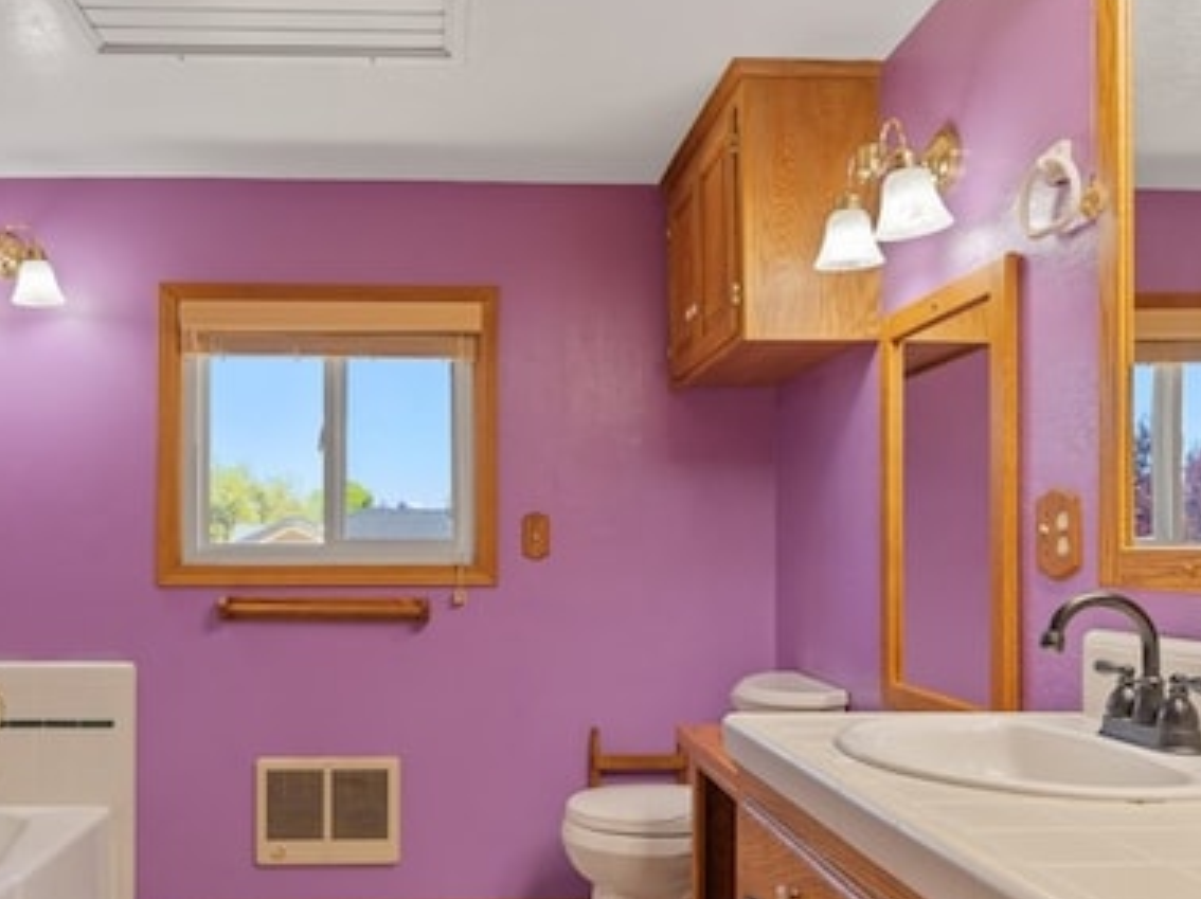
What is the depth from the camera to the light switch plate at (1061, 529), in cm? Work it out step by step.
Opposite edges: (1057, 488), (1058, 581)
Actual size across the view ≈ 15.3 cm
Size in pixels = sqrt((1058 - 1057)^2 + (581 - 488)^2) = 93 px
Focal length ≈ 980 px
Depth = focal length * actual size / size in pixels = 980 * 15.3 / 93 = 161.2 cm
